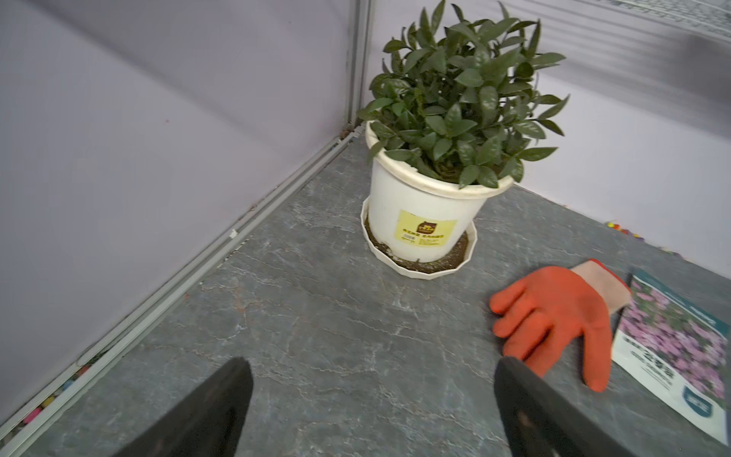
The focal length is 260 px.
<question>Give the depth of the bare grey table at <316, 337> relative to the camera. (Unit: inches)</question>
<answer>About 10.8 inches.</answer>
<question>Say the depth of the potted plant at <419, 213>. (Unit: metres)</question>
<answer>It's about 0.268 metres away.</answer>
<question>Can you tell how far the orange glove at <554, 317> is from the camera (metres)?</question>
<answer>Estimated at 0.306 metres.</answer>
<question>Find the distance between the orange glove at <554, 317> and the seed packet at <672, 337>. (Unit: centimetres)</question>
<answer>Around 16.6 centimetres.</answer>
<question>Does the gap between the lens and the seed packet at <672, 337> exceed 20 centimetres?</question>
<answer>yes</answer>
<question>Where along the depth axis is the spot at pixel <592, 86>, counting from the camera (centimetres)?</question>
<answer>About 39.2 centimetres from the camera.</answer>
